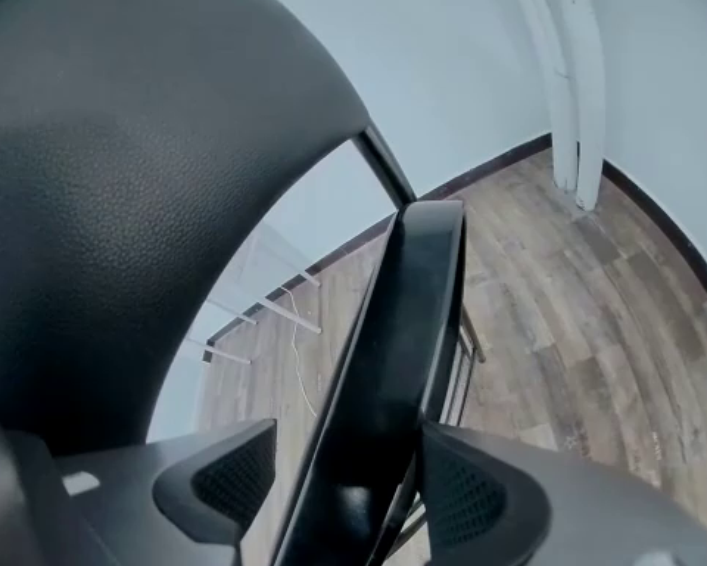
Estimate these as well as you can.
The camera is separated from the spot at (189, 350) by 79.4 in.
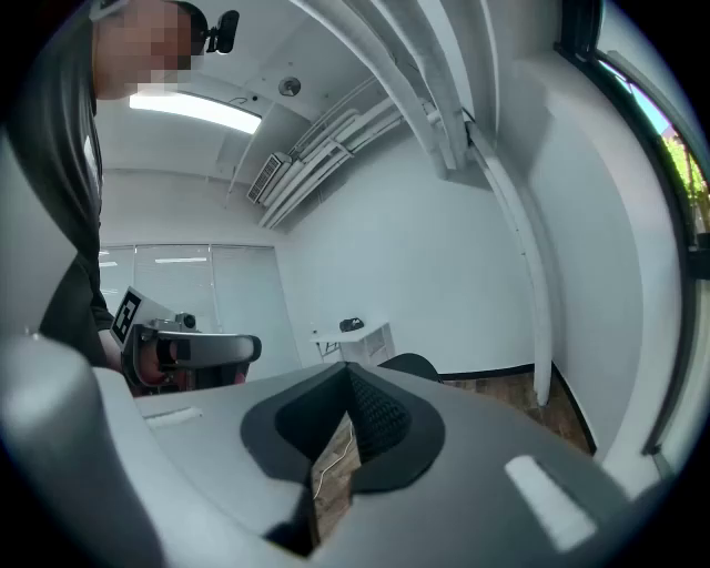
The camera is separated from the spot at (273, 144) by 77.1 in.
